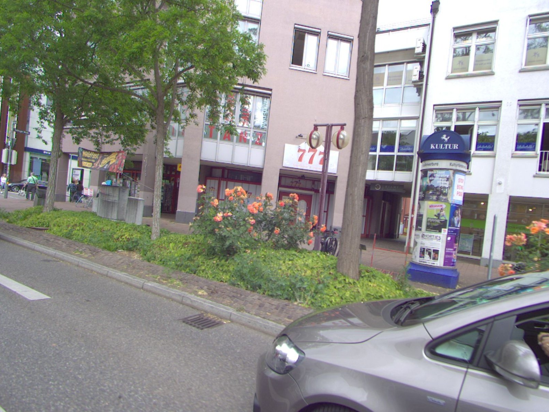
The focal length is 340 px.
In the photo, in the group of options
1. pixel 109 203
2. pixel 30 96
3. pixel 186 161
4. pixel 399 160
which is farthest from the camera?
pixel 399 160

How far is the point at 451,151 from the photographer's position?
9.00m

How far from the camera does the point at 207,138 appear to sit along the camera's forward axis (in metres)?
17.8

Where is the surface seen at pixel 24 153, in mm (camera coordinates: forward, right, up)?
(42204, -29820, 6035)

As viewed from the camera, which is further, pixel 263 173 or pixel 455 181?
pixel 263 173

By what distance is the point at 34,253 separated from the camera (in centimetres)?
769

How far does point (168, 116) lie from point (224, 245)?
6.21 meters

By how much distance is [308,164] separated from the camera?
18265mm

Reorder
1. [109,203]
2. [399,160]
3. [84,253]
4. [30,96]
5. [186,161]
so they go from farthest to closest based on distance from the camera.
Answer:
[399,160] > [186,161] > [30,96] > [109,203] > [84,253]

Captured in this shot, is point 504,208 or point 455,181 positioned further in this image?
point 504,208

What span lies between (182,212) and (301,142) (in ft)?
23.4

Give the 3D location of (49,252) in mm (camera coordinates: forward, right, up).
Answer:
(7573, -4878, -979)

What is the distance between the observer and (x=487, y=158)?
1422cm

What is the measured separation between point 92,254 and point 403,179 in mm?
14508

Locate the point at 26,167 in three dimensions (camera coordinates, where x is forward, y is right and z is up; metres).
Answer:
(44.53, -31.34, 4.65)

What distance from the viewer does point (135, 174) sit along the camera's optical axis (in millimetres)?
23499

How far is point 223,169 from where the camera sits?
68.0 feet

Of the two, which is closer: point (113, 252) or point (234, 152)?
point (113, 252)

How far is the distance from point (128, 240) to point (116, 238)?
1.16ft

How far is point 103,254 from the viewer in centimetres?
732

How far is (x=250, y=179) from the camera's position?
2100 cm

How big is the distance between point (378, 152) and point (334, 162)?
94.3 inches

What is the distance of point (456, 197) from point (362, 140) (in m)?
4.78
